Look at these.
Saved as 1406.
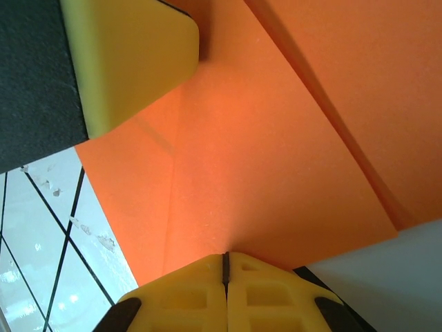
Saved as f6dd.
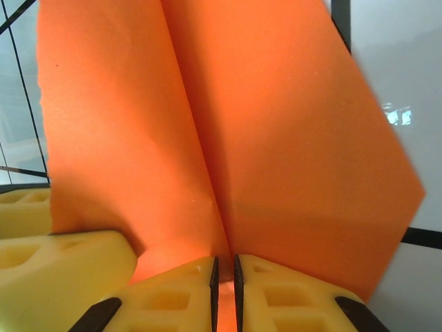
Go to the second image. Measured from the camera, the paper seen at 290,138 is 0.072 metres away.
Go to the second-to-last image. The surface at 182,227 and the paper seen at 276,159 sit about 0.049 metres from each other.
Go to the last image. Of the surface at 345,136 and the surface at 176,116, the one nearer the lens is the surface at 345,136.
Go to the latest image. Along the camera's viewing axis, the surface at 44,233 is 0.107 metres out.
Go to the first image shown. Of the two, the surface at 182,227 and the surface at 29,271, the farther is the surface at 29,271.
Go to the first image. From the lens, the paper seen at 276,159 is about 0.079 metres away.
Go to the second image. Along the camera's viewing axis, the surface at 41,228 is 0.106 metres out.
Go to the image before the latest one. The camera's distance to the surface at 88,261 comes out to 0.159 metres.
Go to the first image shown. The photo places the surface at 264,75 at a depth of 0.077 metres.
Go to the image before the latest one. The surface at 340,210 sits 0.071 metres from the camera.
